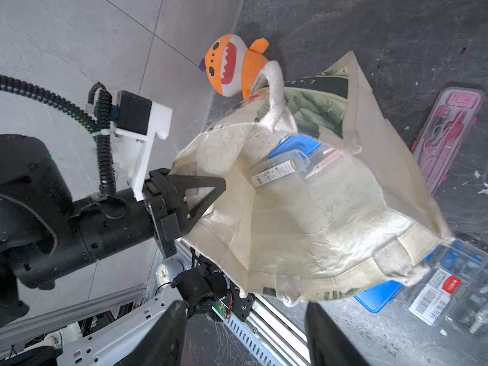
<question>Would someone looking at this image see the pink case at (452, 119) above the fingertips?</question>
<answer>Yep.</answer>
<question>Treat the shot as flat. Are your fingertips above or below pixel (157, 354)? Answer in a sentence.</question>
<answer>The fingertips appear above pixel (157, 354) in the shot.</answer>
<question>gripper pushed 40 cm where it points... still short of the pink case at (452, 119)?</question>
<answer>nope</answer>
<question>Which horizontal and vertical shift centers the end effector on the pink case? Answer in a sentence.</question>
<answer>Translate 30.8 cm to the right and 3.2 cm up.</answer>
